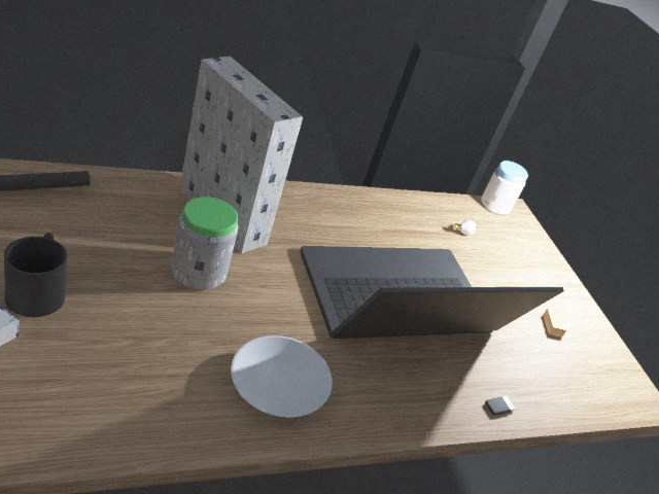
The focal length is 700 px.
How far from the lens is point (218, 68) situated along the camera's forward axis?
1.100 metres

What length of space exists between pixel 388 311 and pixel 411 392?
140 millimetres

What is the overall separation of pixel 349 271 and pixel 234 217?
0.815 feet

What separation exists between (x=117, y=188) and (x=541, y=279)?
0.812 m

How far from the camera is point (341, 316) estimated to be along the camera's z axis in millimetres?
1109

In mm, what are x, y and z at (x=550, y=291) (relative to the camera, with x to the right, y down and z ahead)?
(330, 67, 1024)

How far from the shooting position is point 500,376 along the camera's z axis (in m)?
1.120

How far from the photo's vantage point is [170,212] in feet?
3.978

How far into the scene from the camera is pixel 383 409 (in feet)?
3.294

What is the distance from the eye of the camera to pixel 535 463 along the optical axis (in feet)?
6.547

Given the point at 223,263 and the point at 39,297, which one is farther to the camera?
the point at 223,263

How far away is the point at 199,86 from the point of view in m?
1.134

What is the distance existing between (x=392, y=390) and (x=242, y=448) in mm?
252

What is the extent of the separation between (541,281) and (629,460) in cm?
107.9

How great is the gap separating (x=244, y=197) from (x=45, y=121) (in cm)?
179.2

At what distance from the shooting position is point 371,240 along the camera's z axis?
4.286 feet

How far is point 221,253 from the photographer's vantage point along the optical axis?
3.443 ft

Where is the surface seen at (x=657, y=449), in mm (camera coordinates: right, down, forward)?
(1044, 645, 2168)

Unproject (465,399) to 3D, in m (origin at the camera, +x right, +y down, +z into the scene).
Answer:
(0.209, 0.235, 1.060)

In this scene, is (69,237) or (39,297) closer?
(39,297)
